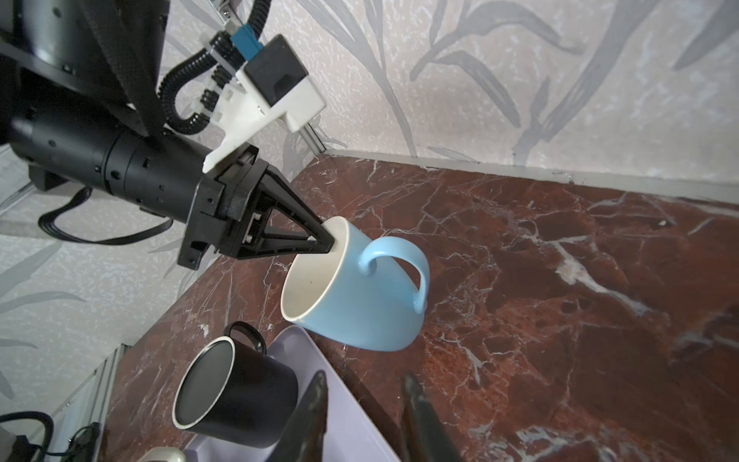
Prompt: Current distance from fingertips to the mug located at (352, 297)?
A: 3.6 centimeters
B: 8.0 centimeters
C: 5.4 centimeters
Response: B: 8.0 centimeters

